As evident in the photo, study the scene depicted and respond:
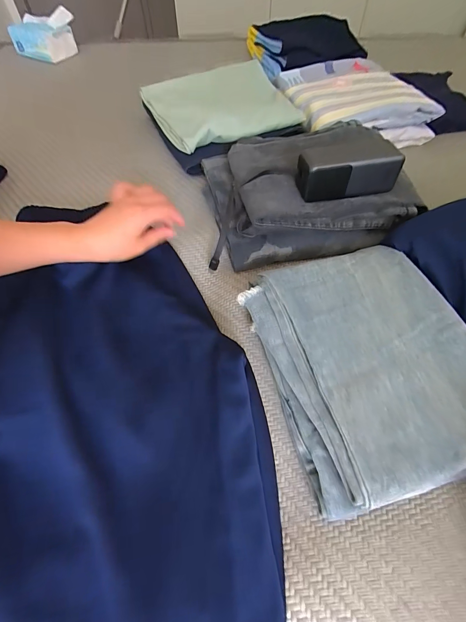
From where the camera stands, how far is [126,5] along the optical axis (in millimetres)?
1829

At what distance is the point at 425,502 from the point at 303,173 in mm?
395

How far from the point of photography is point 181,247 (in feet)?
1.52

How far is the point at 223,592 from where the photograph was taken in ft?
0.80

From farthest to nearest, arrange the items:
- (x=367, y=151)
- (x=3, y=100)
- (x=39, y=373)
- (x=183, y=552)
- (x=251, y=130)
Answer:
(x=3, y=100), (x=251, y=130), (x=367, y=151), (x=39, y=373), (x=183, y=552)

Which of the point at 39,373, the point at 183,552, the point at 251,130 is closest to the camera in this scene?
the point at 183,552

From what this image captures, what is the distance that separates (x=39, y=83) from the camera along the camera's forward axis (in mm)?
937

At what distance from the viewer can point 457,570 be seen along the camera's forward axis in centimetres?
26.3

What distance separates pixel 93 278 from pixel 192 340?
0.16 meters

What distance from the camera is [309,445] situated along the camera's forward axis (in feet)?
0.96

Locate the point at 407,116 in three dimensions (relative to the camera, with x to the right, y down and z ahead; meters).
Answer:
(0.329, -0.367, 0.600)

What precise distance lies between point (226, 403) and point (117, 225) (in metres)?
0.24

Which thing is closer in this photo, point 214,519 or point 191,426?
point 214,519

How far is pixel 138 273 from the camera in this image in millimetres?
404

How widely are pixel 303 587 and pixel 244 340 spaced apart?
22.8 cm

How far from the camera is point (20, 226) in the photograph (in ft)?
1.09

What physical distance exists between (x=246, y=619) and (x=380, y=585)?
0.11 metres

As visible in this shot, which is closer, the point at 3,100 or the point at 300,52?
the point at 300,52

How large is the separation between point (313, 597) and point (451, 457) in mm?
165

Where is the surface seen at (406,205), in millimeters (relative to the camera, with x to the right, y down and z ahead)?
(239, -145, 438)

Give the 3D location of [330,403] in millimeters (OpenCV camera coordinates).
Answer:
(92, 88, 301)

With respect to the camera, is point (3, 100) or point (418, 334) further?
point (3, 100)

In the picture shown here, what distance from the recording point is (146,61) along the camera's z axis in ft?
3.07
